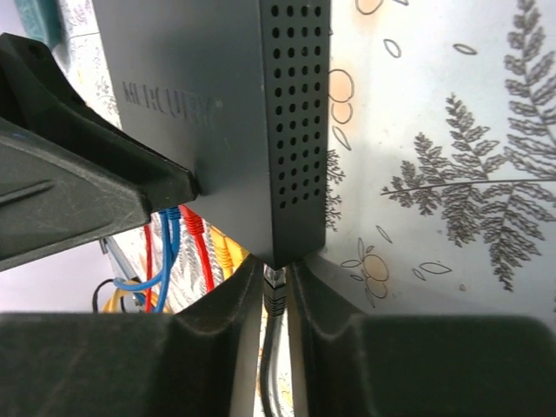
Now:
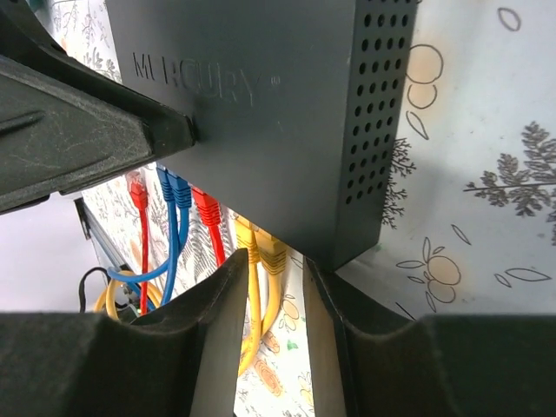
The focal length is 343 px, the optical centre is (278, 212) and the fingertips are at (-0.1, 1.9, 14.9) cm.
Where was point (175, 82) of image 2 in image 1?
[153, 107]
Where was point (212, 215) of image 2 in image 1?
[196, 224]
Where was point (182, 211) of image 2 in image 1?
[173, 222]
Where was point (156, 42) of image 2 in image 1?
[136, 72]
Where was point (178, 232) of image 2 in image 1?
[171, 242]
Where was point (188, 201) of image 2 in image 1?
[177, 213]
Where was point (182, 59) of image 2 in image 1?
[157, 86]
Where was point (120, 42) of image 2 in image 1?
[111, 72]
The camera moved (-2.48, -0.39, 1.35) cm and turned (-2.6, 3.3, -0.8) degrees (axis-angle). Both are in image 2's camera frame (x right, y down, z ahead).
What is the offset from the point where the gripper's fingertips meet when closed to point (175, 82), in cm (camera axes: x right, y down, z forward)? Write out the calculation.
Match in image 1: (153, 107)
Lens distortion: small
With the camera's turn undone = (153, 107) rotated by (2.6, -3.3, 0.8) degrees = (130, 85)
Parallax in x = 130 − 175 = -45 px
Pixels from centre = 130 − 278 = -148 px
Depth = (focal length × move right − pixels from centre × move ahead) / parallax = (343 × (-2.48) − (-148) × 1.35) / (-45) = (-850.64 − (-199.8)) / (-45) = -650.84 / (-45) = 14.5 cm
Right of the camera = (x − centre x) × depth / focal length = (175 − 278) × 14.5 / 343 = -4.4 cm
Down from the camera = (y − centre y) × depth / focal length = (82 − 212) × 14.5 / 343 = -5.5 cm
From the fingertips = (right, down, depth) − fingertips = (-4.4, -5.5, 14.5) − (-0.1, 1.9, 14.9) = (-4.3, -7.4, -0.4) cm
Between the fingers? no
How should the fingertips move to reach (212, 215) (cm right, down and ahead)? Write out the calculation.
Match in image 1: (196, 224)
Lens distortion: small
With the camera's turn undone = (196, 224) rotated by (2.6, -3.3, 0.8) degrees = (175, 207)
Parallax in x = 175 − 212 = -37 px
Pixels from centre = 175 − 278 = -103 px
Depth = (focal length × move right − pixels from centre × move ahead) / parallax = (343 × (-2.48) − (-103) × 1.35) / (-37) = (-850.64 − (-139.05)) / (-37) = -711.59 / (-37) = 19.2 cm
Right of the camera = (x − centre x) × depth / focal length = (212 − 278) × 19.2 / 343 = -3.7 cm
Down from the camera = (y − centre y) × depth / focal length = (215 − 212) × 19.2 / 343 = 0.2 cm
From the fingertips = (right, down, depth) − fingertips = (-3.7, 0.2, 19.2) − (-0.1, 1.9, 14.9) = (-3.6, -1.7, 4.3) cm
Between the fingers? no
